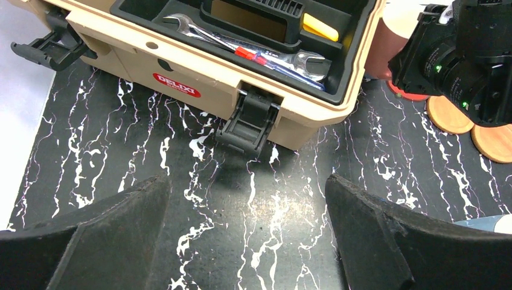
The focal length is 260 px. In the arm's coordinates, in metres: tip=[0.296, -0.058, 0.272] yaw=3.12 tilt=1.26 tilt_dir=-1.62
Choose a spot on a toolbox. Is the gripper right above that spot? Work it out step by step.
Toolbox: at (279, 87)
Going straight down, the gripper lands at: (234, 223)
Gap right in the picture ≈ 0.039 m
Gap up in the picture ≈ 0.120 m
Picture right, in the arm's axes = (cos(yaw), sin(yaw)) = (cos(3.12), sin(3.12)) = (-1.000, 0.022)
Picture up, in the arm's axes = (-sin(yaw), cos(yaw)) = (-0.022, -1.000)
Move = gap right × picture right + gap up × picture up = 0.039 × (-1.000, 0.022) + 0.120 × (-0.022, -1.000) = (-0.042, -0.119) m
Goal = tip + move = (0.296, -0.058) + (-0.042, -0.119) = (0.254, -0.177) m
Distance to move = √((-0.042)² + (-0.119)²) = 0.126 m
Lined up (within 0.02 m)? 0.126 ≥ 0.02, so no
